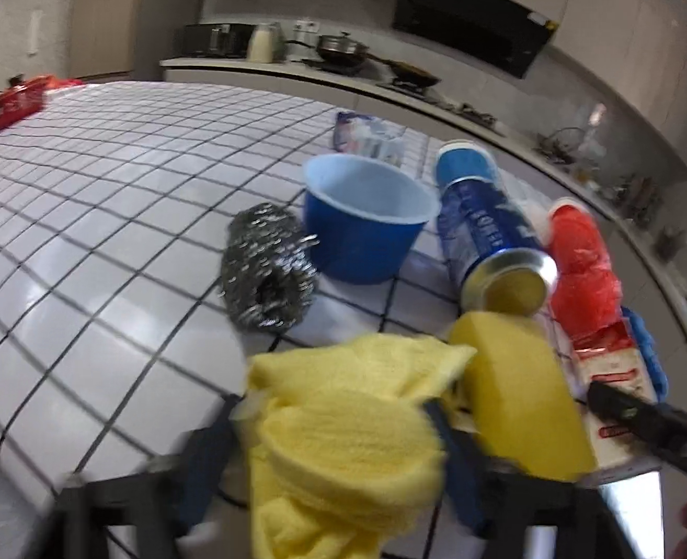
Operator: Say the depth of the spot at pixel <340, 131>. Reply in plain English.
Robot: It's roughly 0.322 m from the lens.
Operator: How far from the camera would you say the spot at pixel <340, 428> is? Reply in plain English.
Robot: I'd estimate 0.083 m.
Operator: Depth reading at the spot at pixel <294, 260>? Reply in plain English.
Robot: 0.129 m, roughly.
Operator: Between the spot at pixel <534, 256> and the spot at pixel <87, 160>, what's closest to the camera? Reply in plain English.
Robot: The spot at pixel <534, 256> is closer.
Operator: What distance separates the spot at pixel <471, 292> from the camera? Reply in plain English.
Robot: 0.169 m or so.
